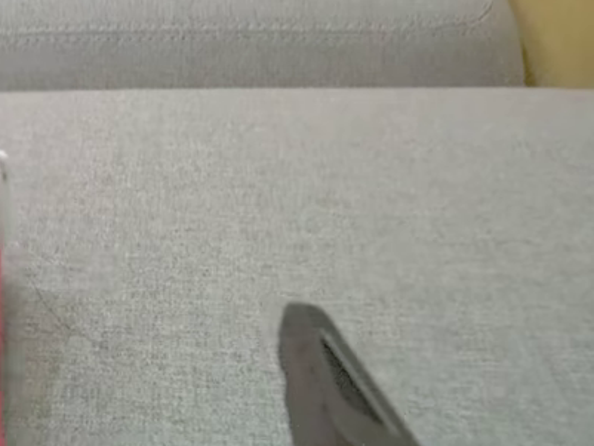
1. Going by depth from the camera, is the surface at x=45, y=83 the nearer one relative to the surface at x=77, y=191?
Options: Yes | No
No
2. Estimate the camera's range to the surface at x=568, y=100.
Options: 80.2 cm | 36.7 cm
36.7 cm
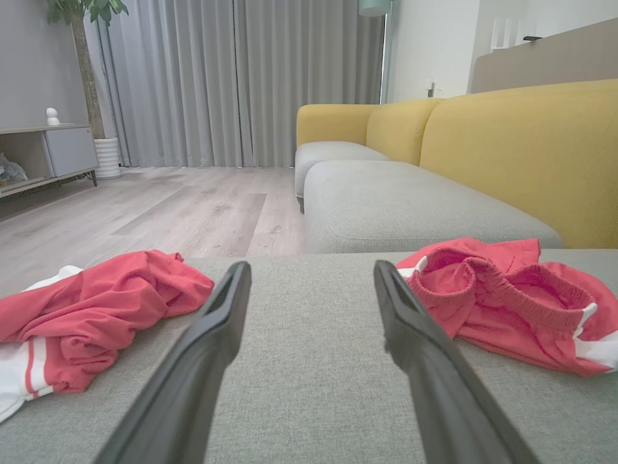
3. Going by depth from the camera, is the surface at x=74, y=100 the nearer one relative to the surface at x=584, y=135?
Options: Yes | No
No
4. Estimate the camera's range to the surface at x=300, y=193.
Options: 25.3 cm | 98.0 cm | 49.8 cm | 192.9 cm
192.9 cm
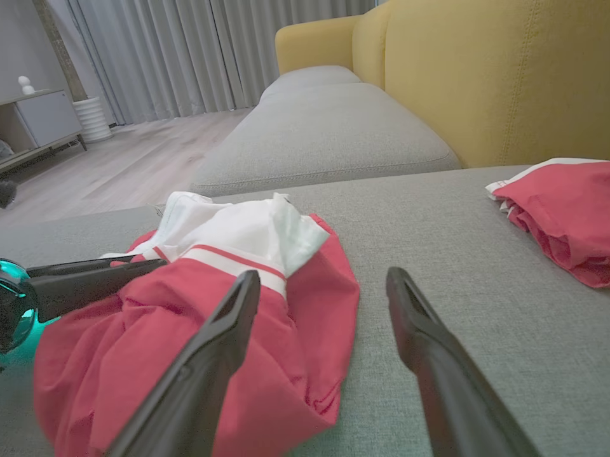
5. Going by depth from the camera, is the surface at x=171, y=175 the nearer one relative to the surface at x=394, y=249?
Options: No | Yes
No
6. Estimate the camera's range to the surface at x=471, y=119.
Options: 220.3 cm | 60.0 cm | 115.0 cm
60.0 cm
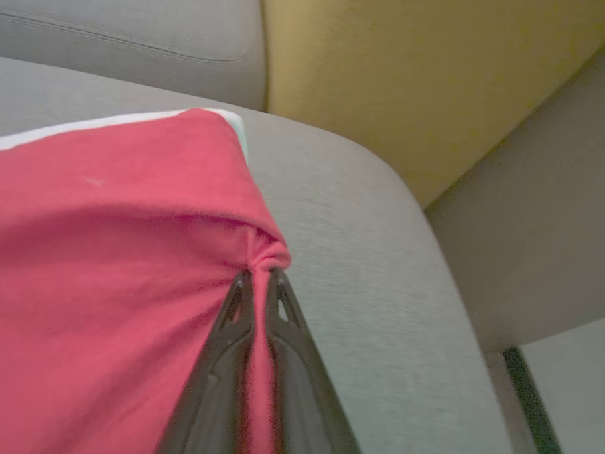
7. Going by depth from the camera, is the surface at x=362, y=226 the nearer one relative to the surface at x=18, y=263?
Options: Yes | No
No
8. Estimate the camera's range to the surface at x=363, y=342.
Options: 14.2 cm | 10.2 cm | 20.0 cm
20.0 cm
